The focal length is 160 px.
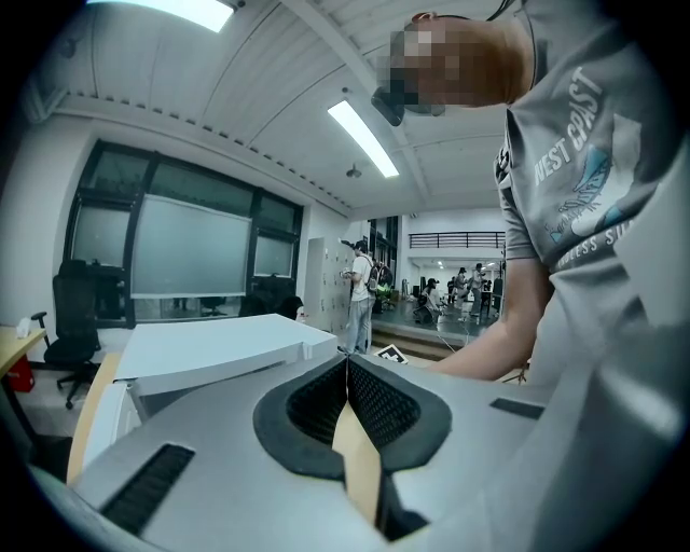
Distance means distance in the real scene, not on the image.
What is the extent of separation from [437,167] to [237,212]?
3278 millimetres

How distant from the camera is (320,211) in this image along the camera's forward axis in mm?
3333

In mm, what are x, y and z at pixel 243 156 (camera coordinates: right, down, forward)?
(-1498, -1721, 1810)

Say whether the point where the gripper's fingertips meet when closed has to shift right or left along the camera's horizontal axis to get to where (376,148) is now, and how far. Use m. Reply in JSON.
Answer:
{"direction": "right", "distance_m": 0.318}

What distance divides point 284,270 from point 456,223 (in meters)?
5.122

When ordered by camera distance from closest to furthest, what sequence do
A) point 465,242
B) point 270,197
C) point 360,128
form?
point 360,128, point 270,197, point 465,242

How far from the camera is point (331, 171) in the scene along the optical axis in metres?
2.515

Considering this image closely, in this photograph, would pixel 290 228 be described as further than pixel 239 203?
Yes

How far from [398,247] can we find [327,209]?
287.1cm

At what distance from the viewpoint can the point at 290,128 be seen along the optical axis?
1551 millimetres

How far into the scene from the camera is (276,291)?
1.306 m

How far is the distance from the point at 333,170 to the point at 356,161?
472mm

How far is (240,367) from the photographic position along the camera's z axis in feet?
0.791

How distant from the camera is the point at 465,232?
4328 millimetres

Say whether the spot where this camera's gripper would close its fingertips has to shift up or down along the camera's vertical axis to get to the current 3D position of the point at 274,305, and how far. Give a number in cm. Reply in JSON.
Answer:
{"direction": "down", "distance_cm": 19.3}

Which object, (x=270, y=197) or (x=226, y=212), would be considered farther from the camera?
(x=270, y=197)

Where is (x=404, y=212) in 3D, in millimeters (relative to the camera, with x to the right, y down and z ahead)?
(1253, -1341, 3250)

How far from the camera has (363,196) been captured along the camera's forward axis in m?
3.336

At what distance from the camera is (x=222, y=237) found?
211.3cm

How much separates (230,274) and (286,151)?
2073 millimetres

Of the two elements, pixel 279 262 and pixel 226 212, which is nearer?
pixel 226 212

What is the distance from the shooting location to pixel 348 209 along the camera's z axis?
3974 mm

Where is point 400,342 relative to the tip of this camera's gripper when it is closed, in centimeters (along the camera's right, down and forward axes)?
(98.1, 117.7, 265.8)

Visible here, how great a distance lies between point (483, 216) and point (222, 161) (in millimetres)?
6511

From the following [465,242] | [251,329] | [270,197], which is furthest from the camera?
[465,242]

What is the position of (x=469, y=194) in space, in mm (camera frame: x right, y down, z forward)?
(2333, -1534, 2461)

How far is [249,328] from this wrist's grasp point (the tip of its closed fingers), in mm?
426
